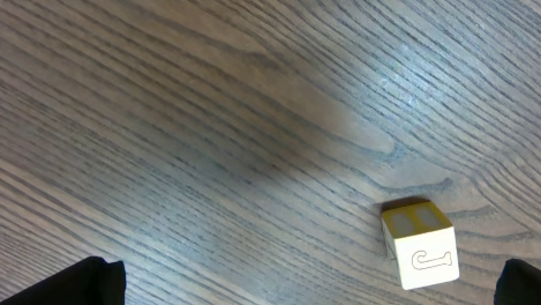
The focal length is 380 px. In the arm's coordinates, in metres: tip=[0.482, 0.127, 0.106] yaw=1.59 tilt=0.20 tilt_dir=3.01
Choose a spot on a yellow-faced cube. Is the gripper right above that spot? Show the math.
Yellow-faced cube: pixel (416, 227)
Where the gripper would land: (289, 158)
Gap right in the image ≈ 0.063 m
Gap up in the image ≈ -0.029 m
Image right, in the arm's axes = (cos(yaw), sin(yaw)) = (cos(1.59), sin(1.59)) = (-0.019, 1.000)
Image up, in the arm's axes = (-sin(yaw), cos(yaw)) = (-1.000, -0.019)
Move = gap right · image right + gap up · image up = 0.063 · (-0.019, 1.000) + (-0.029) · (-1.000, -0.019) = (0.028, 0.064) m
New position = tip + move = (0.482, 0.127) + (0.028, 0.064) = (0.510, 0.191) m
Distance to move = √(0.028² + 0.064²) = 0.070 m
Lined up (within 0.02 m)? 0.070 ≥ 0.02, so no
